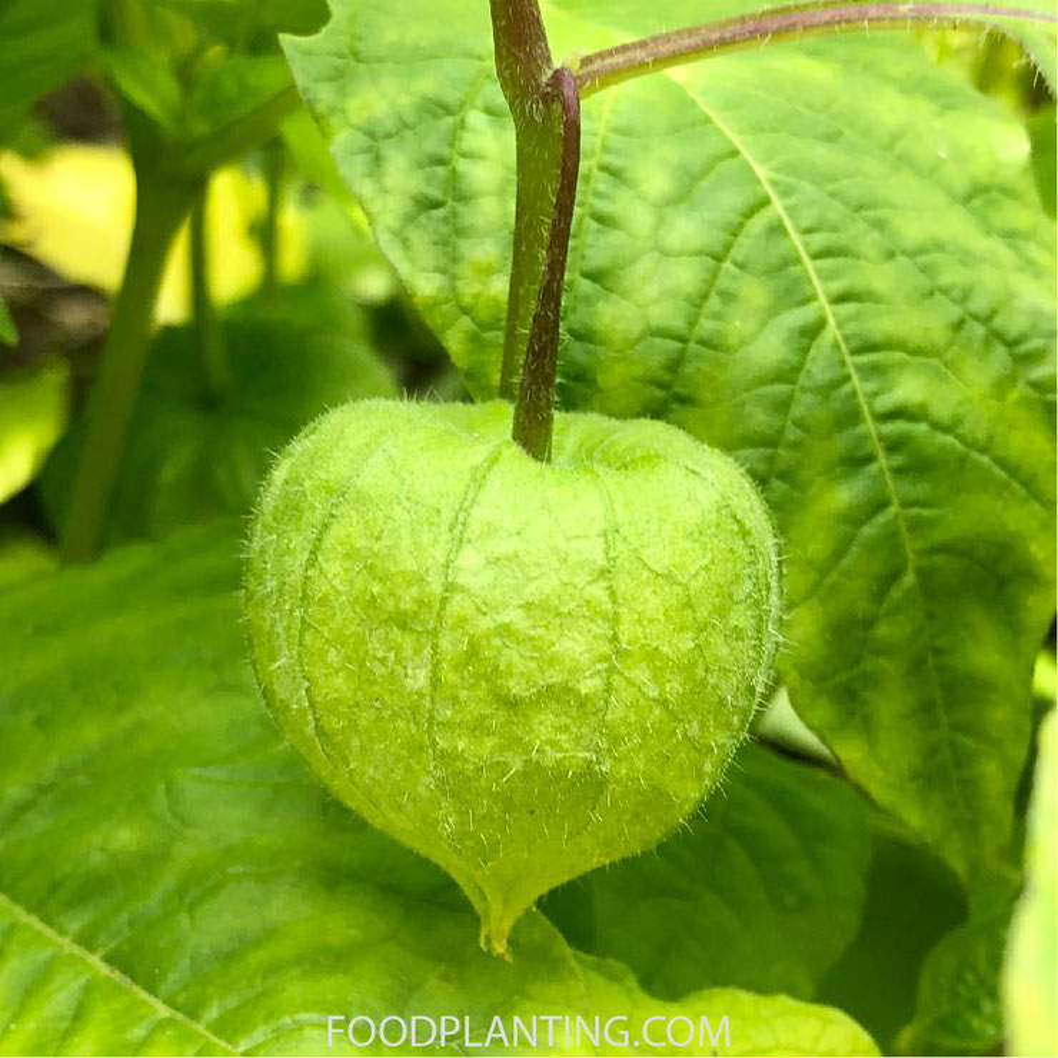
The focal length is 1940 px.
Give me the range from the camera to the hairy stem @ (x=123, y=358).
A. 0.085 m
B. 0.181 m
B. 0.181 m
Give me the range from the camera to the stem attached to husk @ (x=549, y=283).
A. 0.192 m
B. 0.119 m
B. 0.119 m
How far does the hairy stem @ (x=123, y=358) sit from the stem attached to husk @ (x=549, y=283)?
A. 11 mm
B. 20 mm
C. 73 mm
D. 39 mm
C. 73 mm
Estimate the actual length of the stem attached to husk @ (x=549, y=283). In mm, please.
24 mm
